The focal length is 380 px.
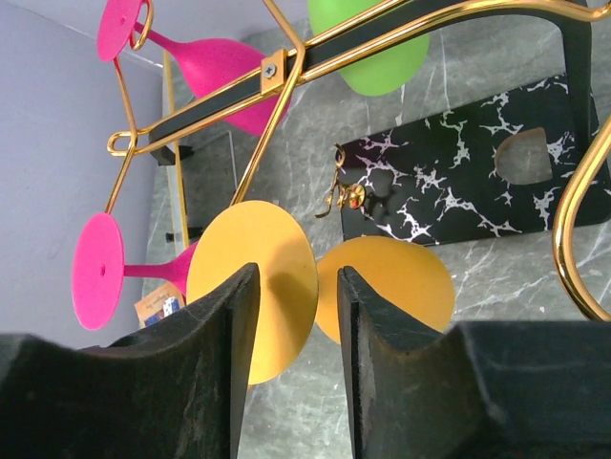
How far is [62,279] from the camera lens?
0.653 metres

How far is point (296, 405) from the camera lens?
0.500 m

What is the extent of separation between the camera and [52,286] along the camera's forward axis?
25.20 inches

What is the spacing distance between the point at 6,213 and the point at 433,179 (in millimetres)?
638

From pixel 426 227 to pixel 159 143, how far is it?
27.5cm

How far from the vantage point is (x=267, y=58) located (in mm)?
185

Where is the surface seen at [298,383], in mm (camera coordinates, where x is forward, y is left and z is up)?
(501, 19, -210)

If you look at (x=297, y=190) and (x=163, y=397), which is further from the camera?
(x=297, y=190)

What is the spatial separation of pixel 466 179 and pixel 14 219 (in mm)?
666

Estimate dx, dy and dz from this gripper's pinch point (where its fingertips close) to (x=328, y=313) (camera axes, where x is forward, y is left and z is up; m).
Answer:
(0.056, -0.012, -0.030)

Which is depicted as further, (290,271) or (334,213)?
(334,213)

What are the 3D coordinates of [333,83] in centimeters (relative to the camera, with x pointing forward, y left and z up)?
(50.5, -2.8, 19.3)

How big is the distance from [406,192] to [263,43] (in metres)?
0.360

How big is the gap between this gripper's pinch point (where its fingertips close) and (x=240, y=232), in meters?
0.034

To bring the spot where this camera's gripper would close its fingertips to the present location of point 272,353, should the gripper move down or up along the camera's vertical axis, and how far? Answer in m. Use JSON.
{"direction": "down", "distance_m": 0.032}

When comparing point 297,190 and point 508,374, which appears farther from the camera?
point 297,190

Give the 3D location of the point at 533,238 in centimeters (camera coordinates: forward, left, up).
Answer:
(35.7, -21.2, -1.1)

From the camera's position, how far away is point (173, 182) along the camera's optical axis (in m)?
0.654

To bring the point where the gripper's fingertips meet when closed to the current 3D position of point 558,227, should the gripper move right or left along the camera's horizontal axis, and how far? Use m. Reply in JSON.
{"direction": "right", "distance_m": 0.067}

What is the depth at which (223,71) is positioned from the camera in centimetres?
35.0

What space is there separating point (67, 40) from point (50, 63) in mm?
53

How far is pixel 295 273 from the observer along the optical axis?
142 mm

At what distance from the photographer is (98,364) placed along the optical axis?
0.037 metres

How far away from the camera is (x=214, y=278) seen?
0.169m

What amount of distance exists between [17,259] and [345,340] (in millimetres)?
681

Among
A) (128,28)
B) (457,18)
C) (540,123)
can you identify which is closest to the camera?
(457,18)

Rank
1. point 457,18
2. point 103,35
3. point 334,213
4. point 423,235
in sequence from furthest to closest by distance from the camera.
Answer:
1. point 334,213
2. point 423,235
3. point 103,35
4. point 457,18
